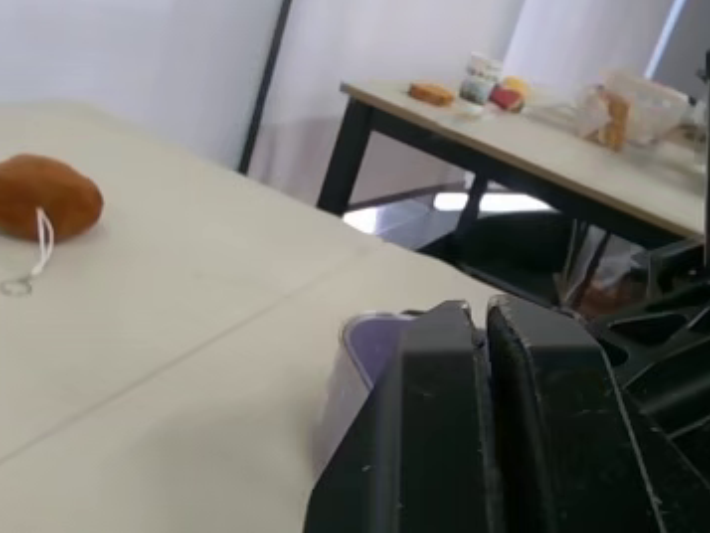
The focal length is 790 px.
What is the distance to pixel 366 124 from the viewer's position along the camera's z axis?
4.500 ft

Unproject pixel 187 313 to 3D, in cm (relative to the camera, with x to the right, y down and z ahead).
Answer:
(-10.6, 3.0, 51.3)

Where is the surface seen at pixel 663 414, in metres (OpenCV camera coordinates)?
(0.042, 0.020, 0.103)

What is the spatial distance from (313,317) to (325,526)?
19.57 inches

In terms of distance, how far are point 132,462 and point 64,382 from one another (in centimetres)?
6.7

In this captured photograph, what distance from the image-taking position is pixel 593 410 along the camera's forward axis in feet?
0.221

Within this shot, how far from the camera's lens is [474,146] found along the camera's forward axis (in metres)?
1.291

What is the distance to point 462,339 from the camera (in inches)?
3.17

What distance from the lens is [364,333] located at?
407 millimetres

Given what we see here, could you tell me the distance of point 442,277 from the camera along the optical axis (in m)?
0.722

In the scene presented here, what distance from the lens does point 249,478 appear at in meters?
0.382

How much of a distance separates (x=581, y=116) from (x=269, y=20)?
2.343 feet

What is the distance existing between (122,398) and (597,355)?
0.370 m

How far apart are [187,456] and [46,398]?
7.6 cm

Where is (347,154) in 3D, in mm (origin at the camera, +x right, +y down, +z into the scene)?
(-11, -199, 1394)

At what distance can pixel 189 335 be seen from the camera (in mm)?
488

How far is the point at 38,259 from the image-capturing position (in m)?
0.519
